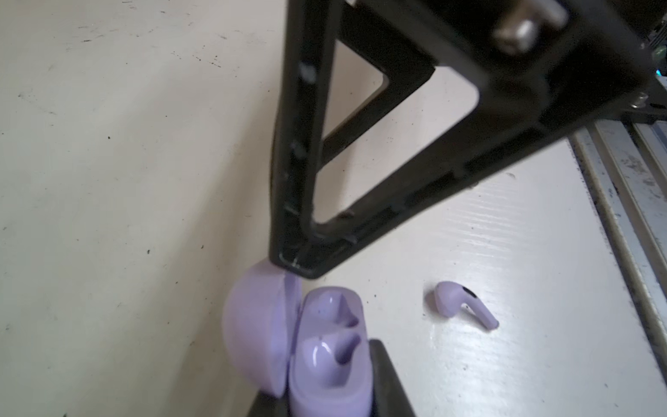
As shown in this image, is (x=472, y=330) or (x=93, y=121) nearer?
(x=472, y=330)

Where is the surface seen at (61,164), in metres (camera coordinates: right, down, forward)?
(-0.204, -0.031, 0.213)

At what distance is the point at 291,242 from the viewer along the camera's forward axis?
0.242 ft

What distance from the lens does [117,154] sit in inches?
8.61

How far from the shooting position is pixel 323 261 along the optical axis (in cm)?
7.7

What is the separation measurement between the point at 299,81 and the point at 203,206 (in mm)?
164

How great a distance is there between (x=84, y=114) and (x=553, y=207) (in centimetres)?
37.4

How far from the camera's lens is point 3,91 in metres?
0.265

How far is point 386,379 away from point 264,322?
0.035 m

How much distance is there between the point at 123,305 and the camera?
0.158m

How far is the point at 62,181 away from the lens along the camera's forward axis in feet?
0.674

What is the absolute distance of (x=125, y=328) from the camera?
0.152m

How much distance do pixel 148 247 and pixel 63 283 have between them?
46mm

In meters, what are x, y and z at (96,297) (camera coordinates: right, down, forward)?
(-0.131, 0.045, 0.161)

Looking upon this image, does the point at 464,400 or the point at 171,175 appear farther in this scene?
the point at 171,175

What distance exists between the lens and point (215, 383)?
0.455ft

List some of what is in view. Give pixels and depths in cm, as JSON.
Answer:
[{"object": "lavender charging case", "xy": [328, 364], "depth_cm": 7.5}]

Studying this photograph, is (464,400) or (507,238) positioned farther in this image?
(507,238)
